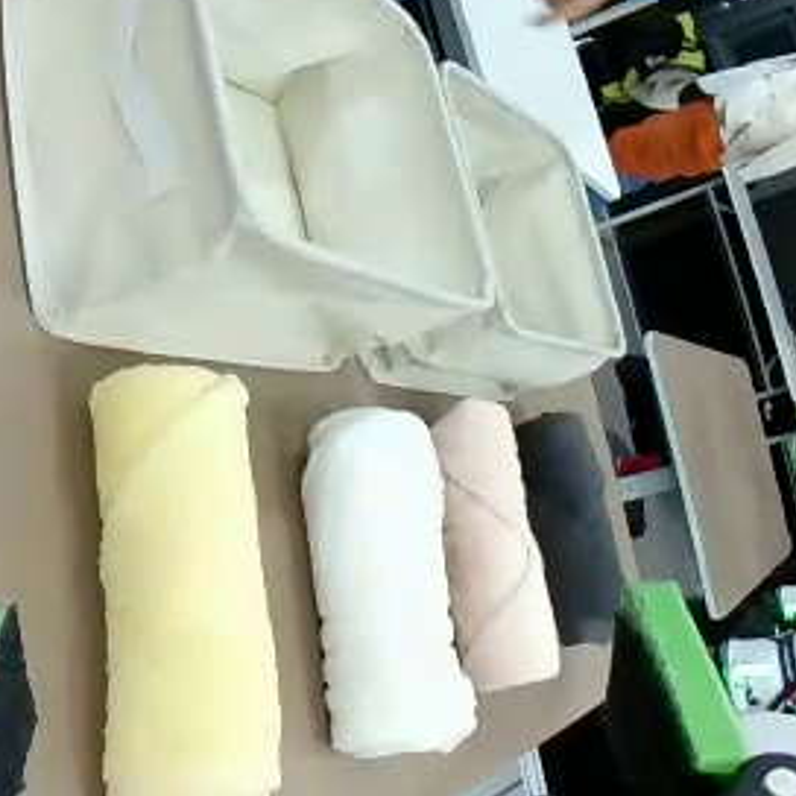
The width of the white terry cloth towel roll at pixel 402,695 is 78 millimeters.
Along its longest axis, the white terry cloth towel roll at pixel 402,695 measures 203 millimeters.
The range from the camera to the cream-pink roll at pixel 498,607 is 726 millimeters.
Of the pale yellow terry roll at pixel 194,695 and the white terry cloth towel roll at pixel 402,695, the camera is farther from the white terry cloth towel roll.
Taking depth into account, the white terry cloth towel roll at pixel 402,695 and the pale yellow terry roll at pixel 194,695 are 178 millimeters apart.
